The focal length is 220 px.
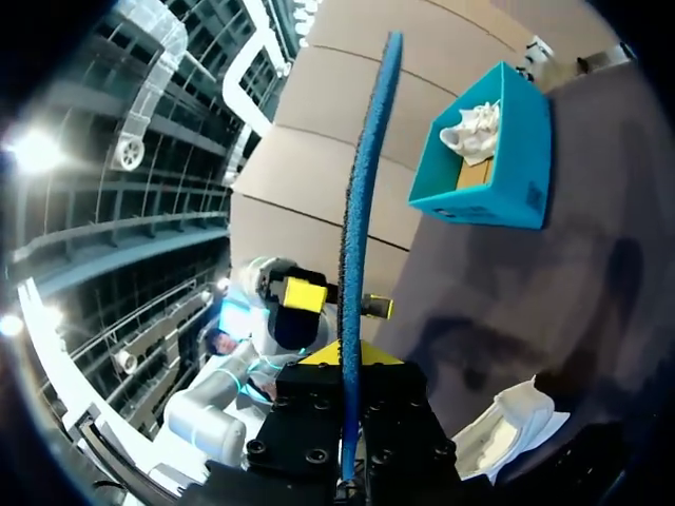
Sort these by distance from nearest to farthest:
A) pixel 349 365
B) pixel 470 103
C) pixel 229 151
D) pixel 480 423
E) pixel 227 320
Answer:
pixel 349 365, pixel 480 423, pixel 470 103, pixel 227 320, pixel 229 151

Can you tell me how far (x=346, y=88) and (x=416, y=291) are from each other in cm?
164.8

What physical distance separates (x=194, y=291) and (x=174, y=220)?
250.2 centimetres

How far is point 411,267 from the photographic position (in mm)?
791

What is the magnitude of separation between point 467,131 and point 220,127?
21.868 ft

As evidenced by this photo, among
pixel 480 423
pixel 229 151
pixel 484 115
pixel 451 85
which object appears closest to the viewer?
pixel 480 423

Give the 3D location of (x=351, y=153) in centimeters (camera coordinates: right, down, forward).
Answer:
(-0.3, -86.2, 166.0)

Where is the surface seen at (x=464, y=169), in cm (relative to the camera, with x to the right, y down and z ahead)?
(34.2, -27.5, 57.4)

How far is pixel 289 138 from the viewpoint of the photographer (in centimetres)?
158.0

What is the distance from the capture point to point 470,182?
0.528 meters

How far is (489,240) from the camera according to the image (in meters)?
0.408

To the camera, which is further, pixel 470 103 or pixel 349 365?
pixel 470 103

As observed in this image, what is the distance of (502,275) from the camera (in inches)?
13.64

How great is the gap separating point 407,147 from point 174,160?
206.56 inches

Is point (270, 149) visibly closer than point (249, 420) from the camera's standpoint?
Yes

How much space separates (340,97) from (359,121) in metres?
0.266

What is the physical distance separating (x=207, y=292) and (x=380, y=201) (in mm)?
7020

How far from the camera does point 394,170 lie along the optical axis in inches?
66.86

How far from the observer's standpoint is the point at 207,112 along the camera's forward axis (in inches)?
146.66

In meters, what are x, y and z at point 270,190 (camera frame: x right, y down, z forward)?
(-0.593, -0.503, 1.483)

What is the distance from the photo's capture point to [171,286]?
4.813 m

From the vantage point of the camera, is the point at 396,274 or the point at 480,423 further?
the point at 396,274

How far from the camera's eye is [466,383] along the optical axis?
33.0 cm
